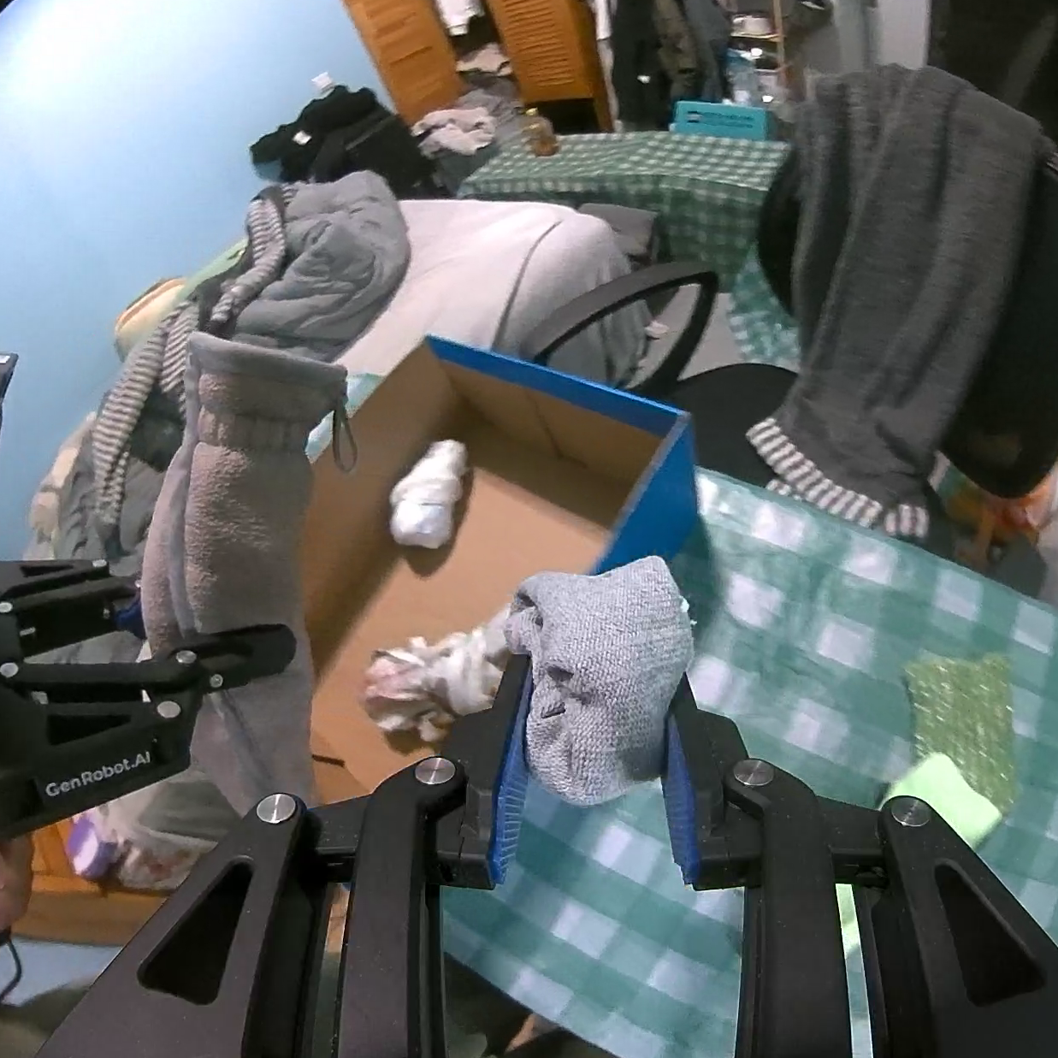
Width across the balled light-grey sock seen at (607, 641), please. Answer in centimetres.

3.0

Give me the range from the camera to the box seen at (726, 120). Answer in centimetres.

138.3

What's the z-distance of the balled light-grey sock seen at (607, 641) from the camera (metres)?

0.094

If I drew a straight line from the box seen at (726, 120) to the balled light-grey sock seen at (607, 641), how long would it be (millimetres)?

2039

